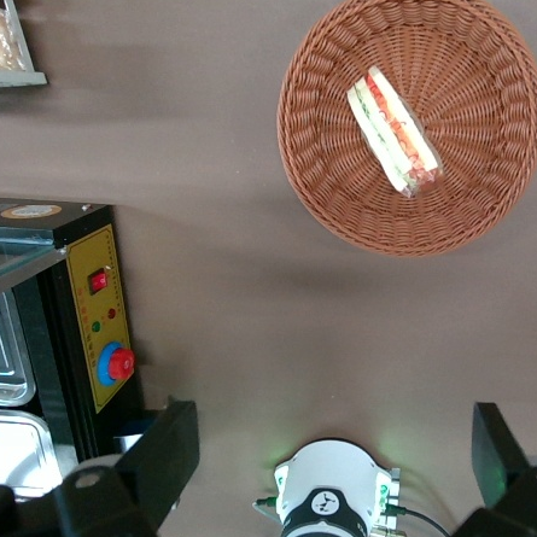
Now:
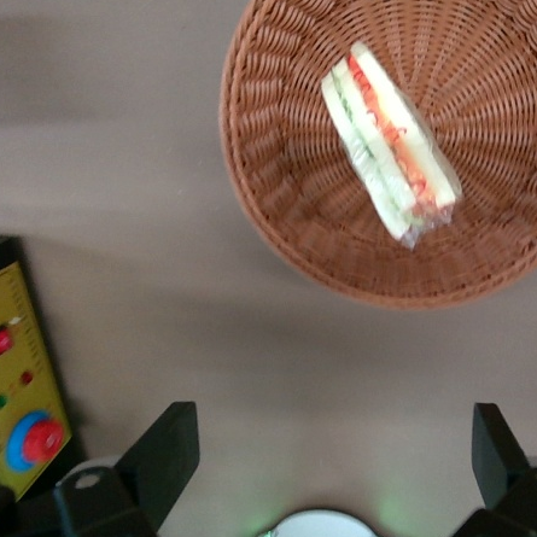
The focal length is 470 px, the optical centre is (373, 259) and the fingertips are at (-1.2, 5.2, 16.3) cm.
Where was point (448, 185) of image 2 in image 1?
[433, 157]
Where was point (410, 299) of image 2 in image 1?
[407, 249]
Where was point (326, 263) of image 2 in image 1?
[346, 222]
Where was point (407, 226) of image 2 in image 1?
[406, 183]
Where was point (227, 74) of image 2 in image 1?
[285, 84]
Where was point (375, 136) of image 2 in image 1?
[385, 127]
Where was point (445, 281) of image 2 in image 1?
[432, 236]
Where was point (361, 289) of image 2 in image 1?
[371, 241]
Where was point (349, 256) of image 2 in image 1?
[362, 218]
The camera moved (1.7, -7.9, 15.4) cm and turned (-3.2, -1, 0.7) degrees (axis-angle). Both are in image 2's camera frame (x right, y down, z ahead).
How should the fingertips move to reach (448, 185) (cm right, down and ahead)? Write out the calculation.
In image 1: (433, 157)
Lens distortion: small
With the camera's turn undone = (433, 157) rotated by (3.2, 1, -0.7) degrees = (441, 128)
Shift in y = 128 - 185 = -57 px
Pixels from centre = 128 - 259 = -131 px
Depth = (focal length * move down - pixels from centre * move ahead) / shift = (470 * (-7.9) - (-131) * 15.4) / (-57) = (-3713 - (-2017.4)) / (-57) = -1695.6 / (-57) = 29.7 cm
Right of the camera = (x - centre x) * depth / focal length = (448 - 373) * 29.7 / 470 = 4.7 cm
Down from the camera = (y - centre y) * depth / focal length = (185 - 259) * 29.7 / 470 = -4.7 cm
Offset = (right, down, depth) - fingertips = (4.7, -4.7, 29.7) - (-1.2, 5.2, 16.3) = (5.9, -9.9, 13.4) cm
Would the fingertips close on that exact spot? no
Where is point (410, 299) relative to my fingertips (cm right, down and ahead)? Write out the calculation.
In image 1: (407, 249)
Lens distortion: small
With the camera's turn undone = (407, 249) rotated by (3.2, 1, -0.7) degrees = (415, 222)
Shift in y = 222 - 299 = -77 px
Pixels from centre = 222 - 259 = -37 px
Depth = (focal length * move down - pixels from centre * move ahead) / shift = (470 * (-7.9) - (-37) * 15.4) / (-77) = (-3713 - (-569.8)) / (-77) = -3143.2 / (-77) = 40.8 cm
Right of the camera = (x - centre x) * depth / focal length = (410 - 373) * 40.8 / 470 = 3.2 cm
Down from the camera = (y - centre y) * depth / focal length = (299 - 259) * 40.8 / 470 = 3.5 cm
Offset = (right, down, depth) - fingertips = (3.2, 3.5, 40.8) - (-1.2, 5.2, 16.3) = (4.4, -1.7, 24.5) cm
Would the fingertips close on that exact spot? no
